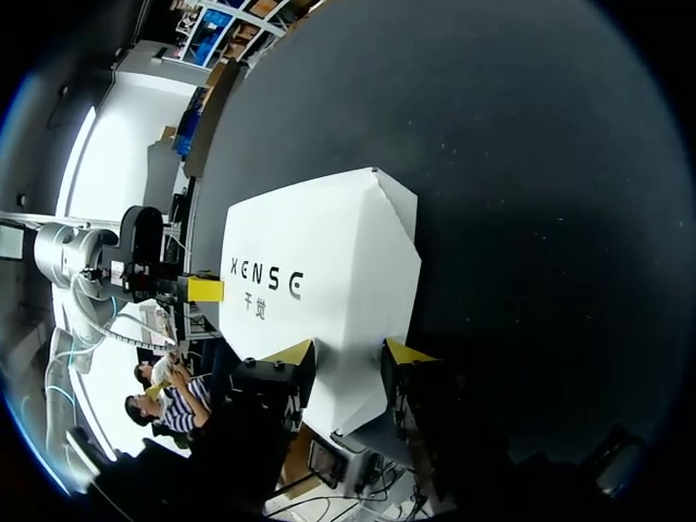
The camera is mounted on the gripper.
- Is the camera more than 5 centimetres away from the box at (315, 271)?
= Yes
- Is the point at (380, 100) less than 8 centimetres away from where the picture was taken?
= No
- For this image, determine the depth of the point at (210, 246). [cm] Digits only.
= 39.7
- What's the depth of the point at (209, 383) in this frame in cm? Digits only.
= 109.5
- Is the point at (404, 415) in front of the point at (454, 302), as seen from the camera?
= Yes
